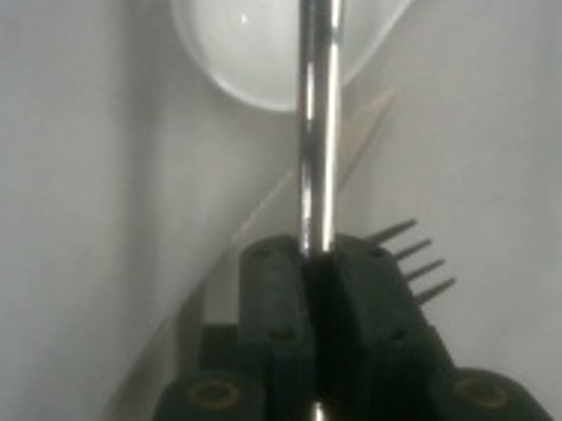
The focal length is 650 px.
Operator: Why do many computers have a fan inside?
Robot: The fan moves air through the computer to keep its parts from overheating.
Operator: What's the range from the camera to the thin metal rod at column 312, row 52 in m?
Robot: 0.099 metres.
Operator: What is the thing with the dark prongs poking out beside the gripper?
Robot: A fork
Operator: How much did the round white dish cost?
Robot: Can't tell from the photo
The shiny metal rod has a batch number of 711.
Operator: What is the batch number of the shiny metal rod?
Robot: 711
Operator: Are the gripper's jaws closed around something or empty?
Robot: The jaws are closed around a shiny metal rod.
